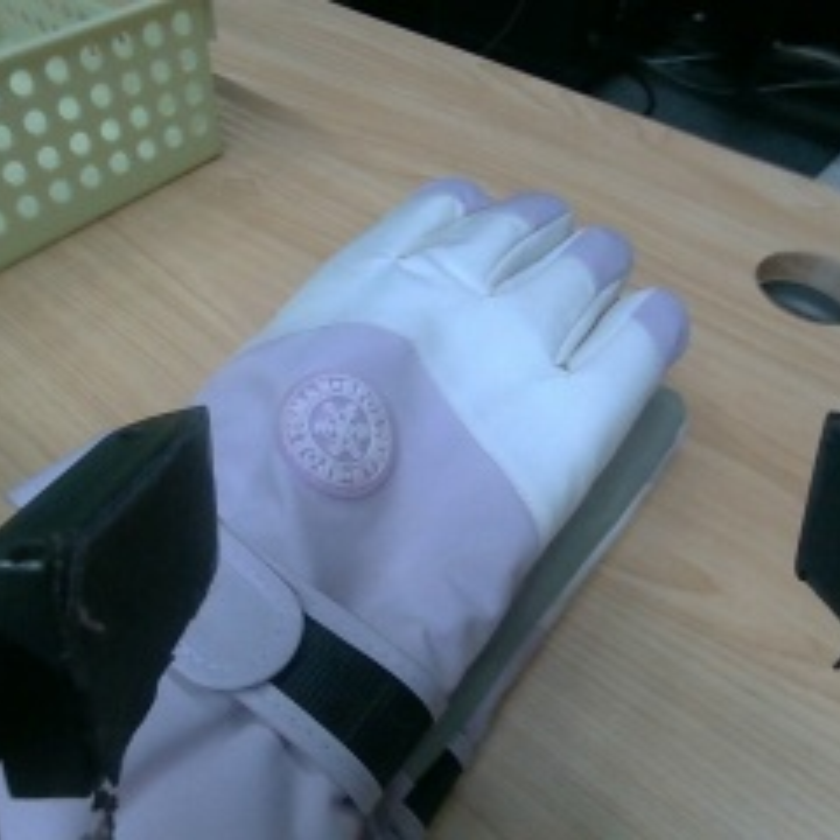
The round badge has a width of 26 mm.
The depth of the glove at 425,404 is 186 mm.
